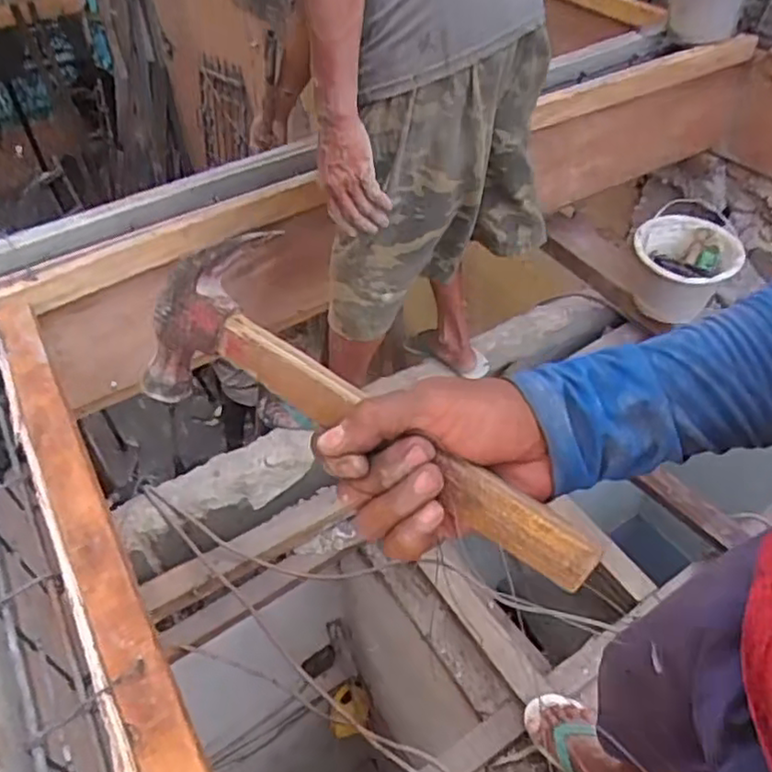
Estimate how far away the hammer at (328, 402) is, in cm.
34.8
